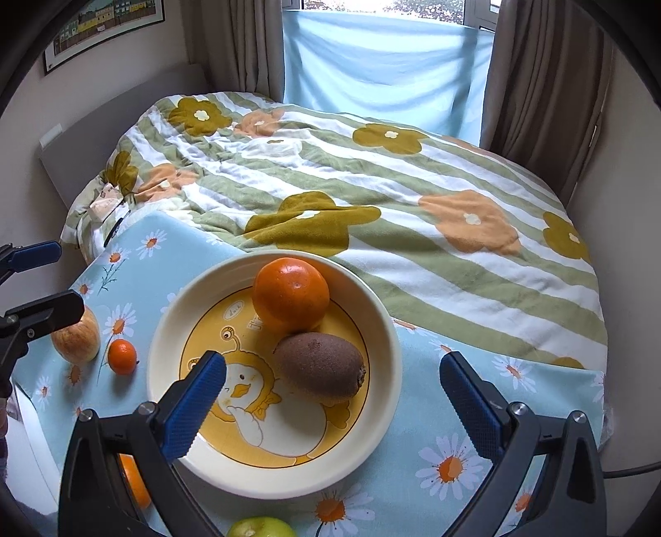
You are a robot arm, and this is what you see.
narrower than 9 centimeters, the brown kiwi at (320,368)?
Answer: Yes.
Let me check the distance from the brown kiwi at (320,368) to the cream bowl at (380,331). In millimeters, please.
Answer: 55 millimeters or so.
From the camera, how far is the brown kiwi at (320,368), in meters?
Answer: I'd estimate 0.158 meters.
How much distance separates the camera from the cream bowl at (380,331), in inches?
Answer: It's 7.3 inches away.
